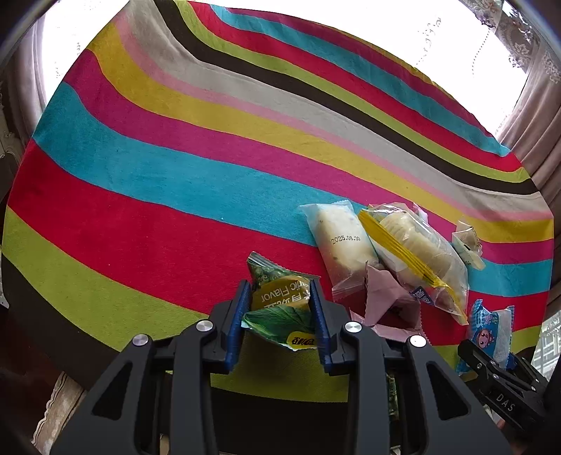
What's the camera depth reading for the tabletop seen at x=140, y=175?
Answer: 15.8 cm
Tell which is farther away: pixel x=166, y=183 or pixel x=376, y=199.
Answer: Pixel x=376, y=199
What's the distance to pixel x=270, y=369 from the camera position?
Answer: 10.8 cm
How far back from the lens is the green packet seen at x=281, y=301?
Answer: 10.4 cm
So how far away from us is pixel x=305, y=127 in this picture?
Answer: 25.1 cm
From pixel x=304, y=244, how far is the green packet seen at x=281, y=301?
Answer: 6.7 cm
